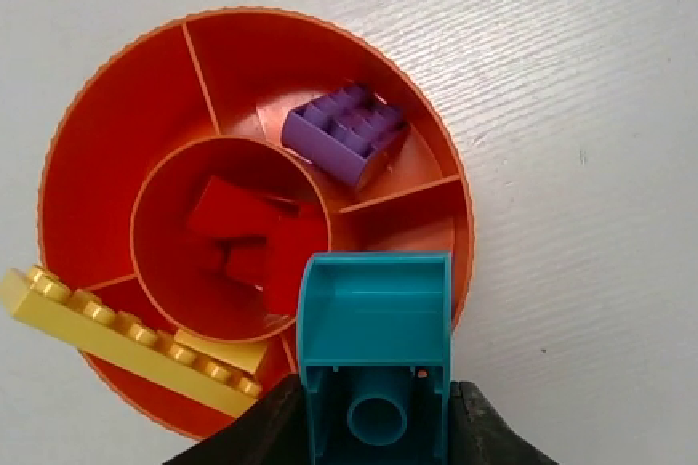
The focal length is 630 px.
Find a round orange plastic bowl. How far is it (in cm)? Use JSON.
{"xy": [96, 106], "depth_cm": 21.2}
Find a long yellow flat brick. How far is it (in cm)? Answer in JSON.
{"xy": [128, 340], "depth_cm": 20.1}
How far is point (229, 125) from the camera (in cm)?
21.7
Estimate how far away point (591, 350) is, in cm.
31.0
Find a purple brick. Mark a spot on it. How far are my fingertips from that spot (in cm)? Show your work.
Where the fingertips would meet: at (381, 391), depth ≈ 14.9 cm
Purple brick: at (343, 132), depth ≈ 22.2 cm
Ahead = object depth - fingertip depth = 22.2 - 14.9 = 7.3 cm
Right of the fingertips ≈ -1.6 cm
Down from the fingertips ≈ -8.3 cm
Total distance = sqrt(ahead^2 + right^2 + down^2) = sqrt(7.3^2 + (-1.6)^2 + (-8.3)^2) = 11.2 cm
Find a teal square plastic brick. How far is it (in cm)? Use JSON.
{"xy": [373, 324], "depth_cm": 13.8}
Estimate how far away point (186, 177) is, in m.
0.20
